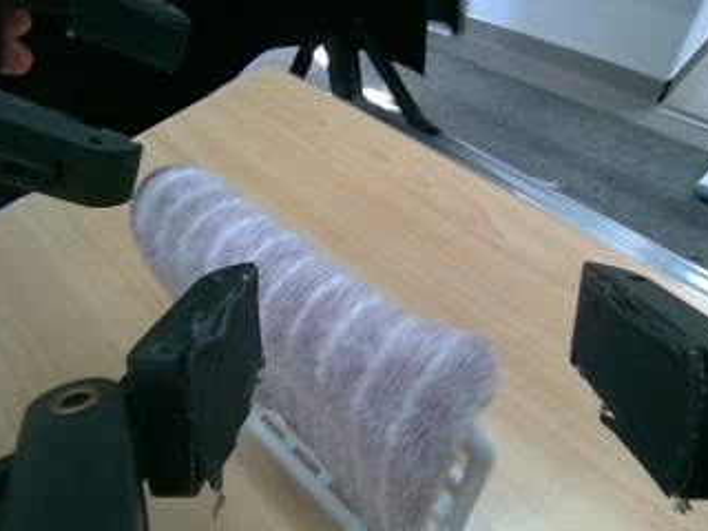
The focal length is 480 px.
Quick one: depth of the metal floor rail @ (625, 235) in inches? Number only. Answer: 44
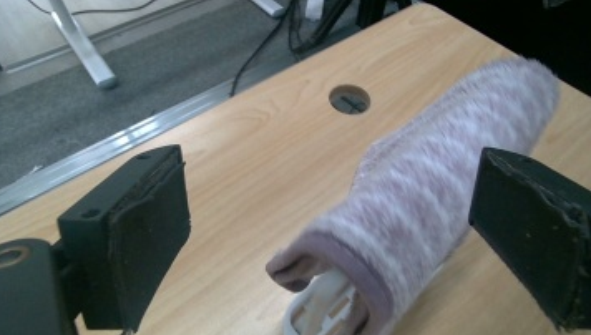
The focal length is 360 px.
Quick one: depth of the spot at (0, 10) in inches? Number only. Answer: 58
